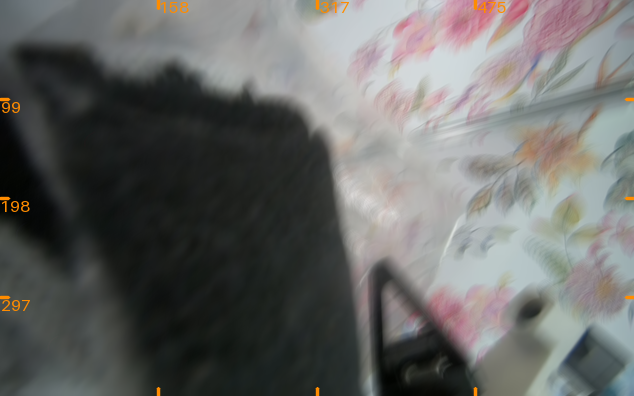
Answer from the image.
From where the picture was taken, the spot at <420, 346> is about 7 cm away.
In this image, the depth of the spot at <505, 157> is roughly 65 cm.
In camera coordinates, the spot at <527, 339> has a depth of 14 cm.
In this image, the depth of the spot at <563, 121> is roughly 64 cm.
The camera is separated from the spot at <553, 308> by 14 cm.
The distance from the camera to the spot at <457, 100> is 64 cm.
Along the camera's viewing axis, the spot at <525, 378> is 13 cm out.
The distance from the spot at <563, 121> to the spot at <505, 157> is 18 cm.
